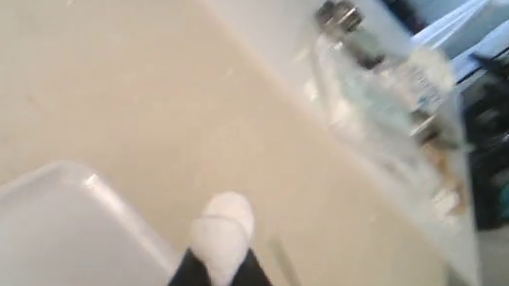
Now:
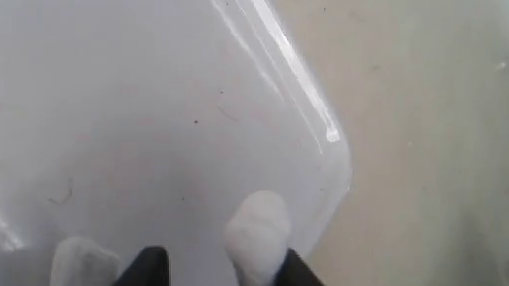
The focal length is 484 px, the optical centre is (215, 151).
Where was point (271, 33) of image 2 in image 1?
[144, 248]
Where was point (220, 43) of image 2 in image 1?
[104, 266]
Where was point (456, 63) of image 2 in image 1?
[318, 227]
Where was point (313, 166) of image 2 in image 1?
out of view
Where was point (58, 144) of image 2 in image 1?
out of view
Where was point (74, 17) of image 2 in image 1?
[1, 277]
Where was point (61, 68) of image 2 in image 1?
out of view
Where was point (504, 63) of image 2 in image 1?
[371, 214]
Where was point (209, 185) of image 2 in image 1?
out of view
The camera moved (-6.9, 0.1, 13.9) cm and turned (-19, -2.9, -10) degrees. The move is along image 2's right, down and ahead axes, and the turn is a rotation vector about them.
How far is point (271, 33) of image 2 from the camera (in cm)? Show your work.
Same point in image 1: (144, 248)
Lens distortion: small
Corrected for the turn = (144, 248) rotated by (19, 2.9, 10) degrees = (168, 75)
Parallax in x = 168 - 271 = -103 px
Pixels from centre = 168 - 215 = -47 px
Depth = (focal length * move right - pixels from centre * move ahead) / parallax = (484 * (-6.9) - (-47) * 13.9) / (-103) = (-3339.6 - (-653.3)) / (-103) = -2686.3 / (-103) = 26.1 cm
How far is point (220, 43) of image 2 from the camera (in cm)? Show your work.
Same point in image 1: (104, 266)
Lens distortion: small
Corrected for the turn = (104, 266) rotated by (19, 2.9, 10) degrees = (127, 85)
Parallax in x = 127 - 220 = -93 px
Pixels from centre = 127 - 215 = -88 px
Depth = (focal length * move right - pixels from centre * move ahead) / parallax = (484 * (-6.9) - (-88) * 13.9) / (-93) = (-3339.6 - (-1223.2)) / (-93) = -2116.4 / (-93) = 22.8 cm
